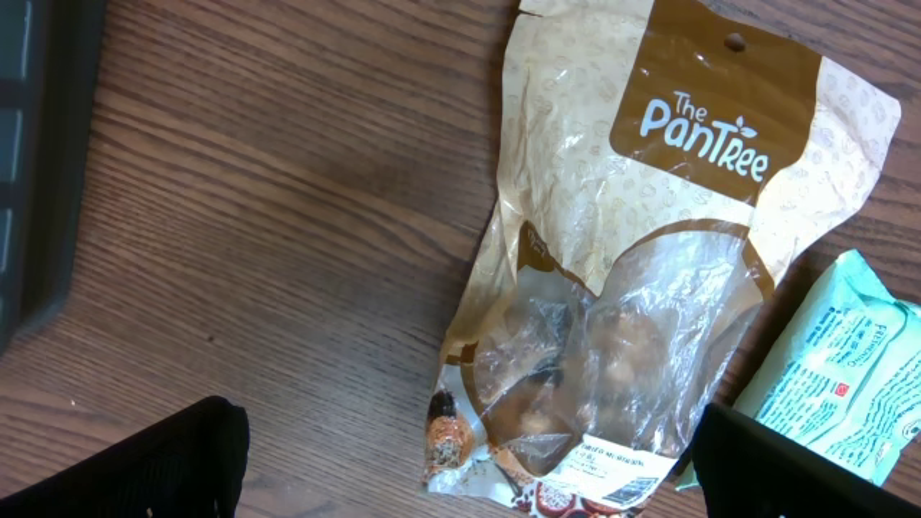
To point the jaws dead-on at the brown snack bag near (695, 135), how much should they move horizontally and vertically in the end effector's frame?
3.2 inches right, then 1.6 inches up.
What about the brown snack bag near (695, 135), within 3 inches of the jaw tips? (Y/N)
N.
